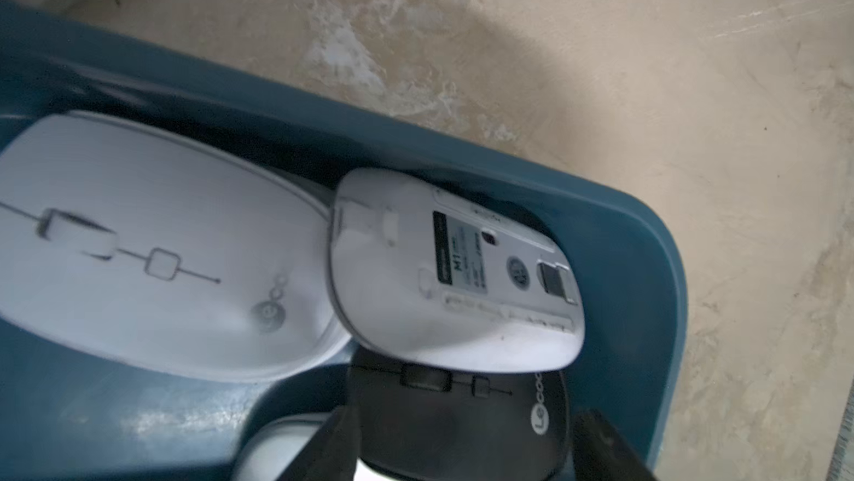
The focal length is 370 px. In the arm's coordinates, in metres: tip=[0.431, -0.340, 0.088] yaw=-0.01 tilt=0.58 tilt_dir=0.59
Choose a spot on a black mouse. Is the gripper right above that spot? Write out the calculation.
Black mouse: pixel (455, 434)
Spot straight below the gripper: (431, 371)
Gap right in the picture ≈ 0.005 m
Gap up in the picture ≈ -0.019 m
Picture right, in the arm's axes = (cos(yaw), sin(yaw)) = (cos(-0.01), sin(-0.01)) = (1.000, -0.010)
Picture up, in the arm's axes = (-sin(yaw), cos(yaw)) = (0.010, 1.000)
Move = gap right × picture right + gap up × picture up = 0.005 × (1.000, -0.010) + (-0.019) × (0.010, 1.000) = (0.005, -0.019) m
Goal = tip + move = (0.431, -0.340) + (0.005, -0.019) = (0.436, -0.359) m
Length of the move = √(0.005² + (-0.019)²) = 0.01965 m
Lined up (within 0.02 m)? 0.01965 < 0.02, so yes
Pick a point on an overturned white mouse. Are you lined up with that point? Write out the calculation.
Overturned white mouse: pixel (451, 267)
Spot straight below the gripper: (431, 371)
Gap right in the picture ≈ 0.004 m
Gap up in the picture ≈ 0.034 m
Picture right, in the arm's axes = (cos(yaw), sin(yaw)) = (cos(-0.01), sin(-0.01)) = (1.000, -0.010)
Picture up, in the arm's axes = (-sin(yaw), cos(yaw)) = (0.010, 1.000)
Move = gap right × picture right + gap up × picture up = 0.004 × (1.000, -0.010) + 0.034 × (0.010, 1.000) = (0.004, 0.034) m
Goal = tip + move = (0.431, -0.340) + (0.004, 0.034) = (0.435, -0.306) m
Length of the move = √(0.004² + 0.034²) = 0.034 m
Lined up (within 0.02 m)? 0.034 ≥ 0.02, so no
